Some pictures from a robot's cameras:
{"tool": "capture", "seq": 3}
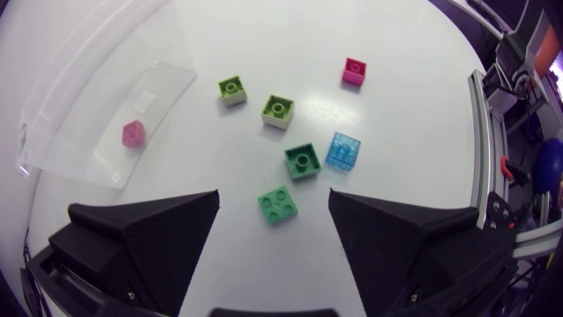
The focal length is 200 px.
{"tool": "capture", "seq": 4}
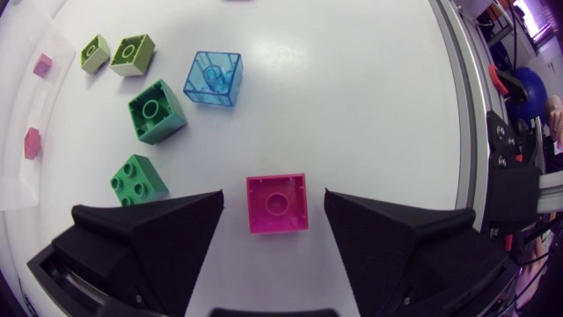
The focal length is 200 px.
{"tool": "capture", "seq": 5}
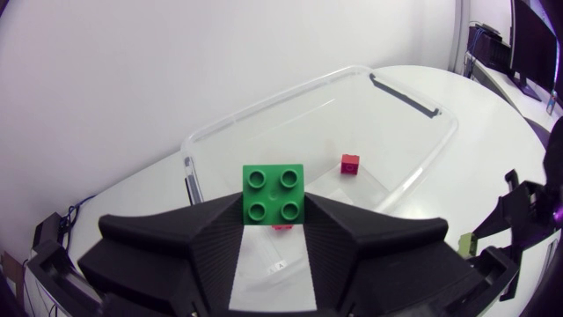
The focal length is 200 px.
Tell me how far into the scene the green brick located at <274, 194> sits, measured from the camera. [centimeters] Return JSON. {"estimate_cm": 10}
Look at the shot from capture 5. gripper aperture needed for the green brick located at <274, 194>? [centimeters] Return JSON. {"estimate_cm": 3}
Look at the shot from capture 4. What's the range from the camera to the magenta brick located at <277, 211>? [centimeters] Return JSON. {"estimate_cm": 11}
